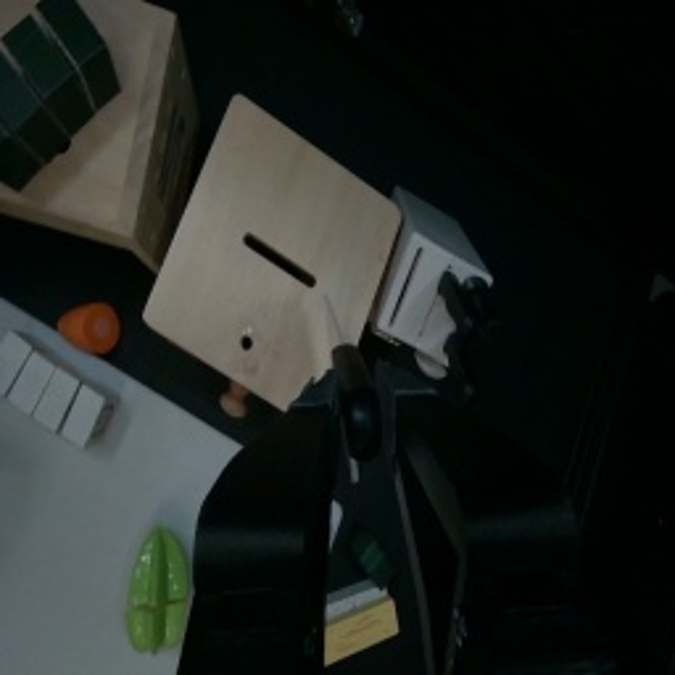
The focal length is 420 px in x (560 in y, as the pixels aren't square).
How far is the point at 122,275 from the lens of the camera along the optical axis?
410 millimetres

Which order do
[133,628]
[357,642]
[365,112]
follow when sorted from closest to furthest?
[133,628] < [357,642] < [365,112]

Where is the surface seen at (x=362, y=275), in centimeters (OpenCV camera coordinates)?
(2.1, -3.8, 33.4)

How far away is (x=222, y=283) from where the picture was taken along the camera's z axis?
31.4 cm

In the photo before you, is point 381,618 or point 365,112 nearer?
point 381,618

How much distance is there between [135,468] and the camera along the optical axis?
0.395m

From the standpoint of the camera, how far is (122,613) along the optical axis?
38.5 centimetres

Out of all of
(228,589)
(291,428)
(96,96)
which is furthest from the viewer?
(96,96)

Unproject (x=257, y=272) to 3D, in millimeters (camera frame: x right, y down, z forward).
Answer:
(-61, -38, 319)

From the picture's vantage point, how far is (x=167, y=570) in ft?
1.184

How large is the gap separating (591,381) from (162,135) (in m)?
0.482

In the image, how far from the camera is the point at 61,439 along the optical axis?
385 mm

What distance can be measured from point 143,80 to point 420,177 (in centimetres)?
28.5

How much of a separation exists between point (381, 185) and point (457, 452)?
0.396 m

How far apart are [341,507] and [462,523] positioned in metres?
0.370

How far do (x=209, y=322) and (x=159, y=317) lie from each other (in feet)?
0.118

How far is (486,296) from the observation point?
0.309m

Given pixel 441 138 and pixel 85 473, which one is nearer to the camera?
pixel 85 473

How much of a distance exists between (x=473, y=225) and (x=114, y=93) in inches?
14.14

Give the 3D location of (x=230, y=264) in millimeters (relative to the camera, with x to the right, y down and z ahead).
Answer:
(-81, -42, 316)

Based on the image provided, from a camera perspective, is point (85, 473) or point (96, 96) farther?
point (85, 473)

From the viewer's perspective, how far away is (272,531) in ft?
0.232

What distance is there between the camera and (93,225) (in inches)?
11.31
